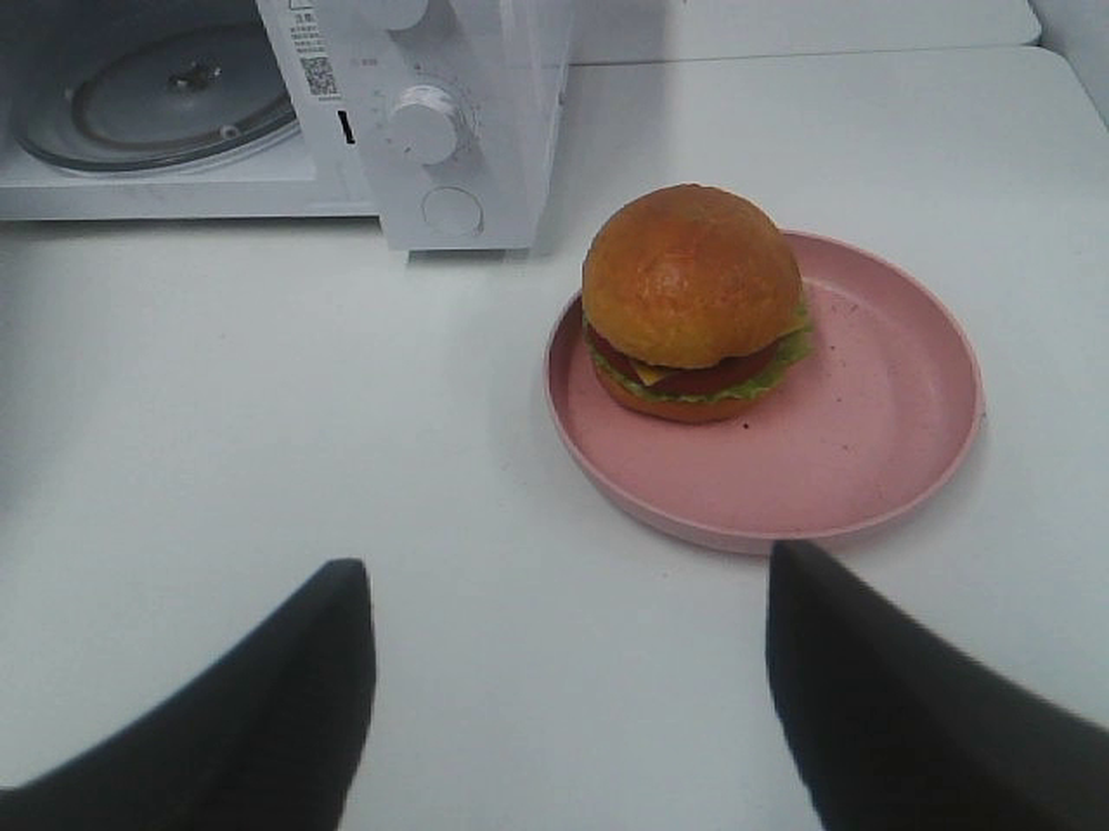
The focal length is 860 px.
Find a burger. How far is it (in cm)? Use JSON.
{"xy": [695, 329], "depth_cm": 38.3}
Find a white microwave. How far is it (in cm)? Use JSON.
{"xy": [409, 113], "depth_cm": 43.5}
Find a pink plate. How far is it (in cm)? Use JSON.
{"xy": [869, 425], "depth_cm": 43.6}
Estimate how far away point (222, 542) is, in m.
0.423
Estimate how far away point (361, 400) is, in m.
0.475
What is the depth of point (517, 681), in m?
0.367
